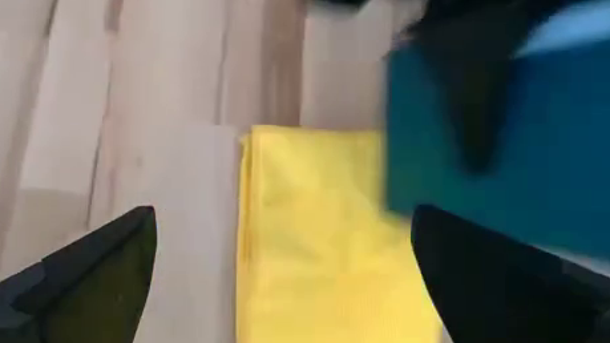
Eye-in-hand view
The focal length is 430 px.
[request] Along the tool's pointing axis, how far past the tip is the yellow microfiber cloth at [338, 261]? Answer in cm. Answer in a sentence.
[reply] To be level with the yellow microfiber cloth at [338, 261], the gripper must still advance 13.2 centimeters.
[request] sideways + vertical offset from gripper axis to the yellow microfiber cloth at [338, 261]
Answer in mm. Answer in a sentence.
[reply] To line the gripper up with the yellow microfiber cloth at [338, 261] in its own frame, it should move 43 millimeters right and 101 millimeters down.
